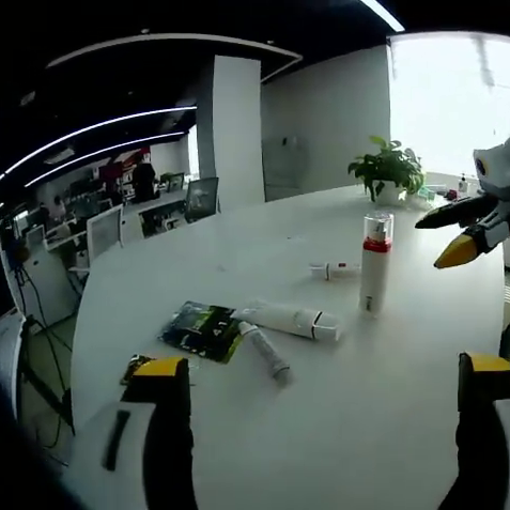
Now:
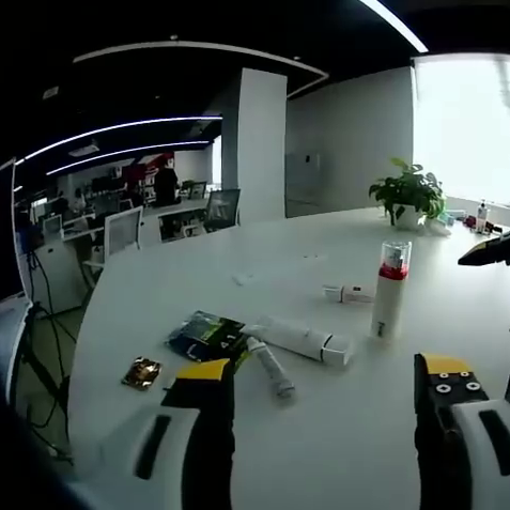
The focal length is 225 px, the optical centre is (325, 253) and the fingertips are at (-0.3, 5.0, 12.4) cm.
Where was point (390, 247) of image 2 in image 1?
[373, 220]
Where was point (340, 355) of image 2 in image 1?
[332, 331]
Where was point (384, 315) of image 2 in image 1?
[371, 289]
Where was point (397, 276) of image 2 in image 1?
[381, 248]
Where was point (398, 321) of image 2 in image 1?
[385, 294]
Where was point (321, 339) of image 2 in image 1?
[311, 317]
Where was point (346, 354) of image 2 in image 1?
[338, 330]
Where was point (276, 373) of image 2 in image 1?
[270, 355]
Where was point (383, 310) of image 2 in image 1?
[370, 284]
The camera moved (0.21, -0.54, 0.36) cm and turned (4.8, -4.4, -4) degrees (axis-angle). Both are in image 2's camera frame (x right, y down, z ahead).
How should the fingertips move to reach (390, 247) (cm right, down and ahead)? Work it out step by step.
Same point in image 1: (373, 220)
Lens distortion: small
With the camera's turn undone = (373, 220) rotated by (-4.8, 4.4, 4) degrees = (392, 243)
Disparity in y = 243 − 247 = -4 px, too small to triangulate
Depth ≈ 29.5 cm
Right of the camera ≈ 8.8 cm
Down from the camera ≈ -0.8 cm
Offset = (right, down, depth) − fingertips = (8.8, -0.8, 29.5) − (-0.3, 5.0, 12.4) = (9.1, -5.8, 17.1) cm
Between the fingers? no
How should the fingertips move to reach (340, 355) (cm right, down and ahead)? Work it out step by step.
Same point in image 1: (332, 331)
Lens distortion: small
With the camera's turn undone = (332, 331) rotated by (-4.8, 4.4, 4) degrees = (344, 354)
Disparity in x = 344 − 340 = 4 px, too small to triangulate
Depth ≈ 28.5 cm
Right of the camera ≈ 2.1 cm
Down from the camera ≈ 13.9 cm
Offset = (right, down, depth) − fingertips = (2.1, 13.9, 28.5) − (-0.3, 5.0, 12.4) = (2.4, 8.9, 16.1) cm
Between the fingers? no
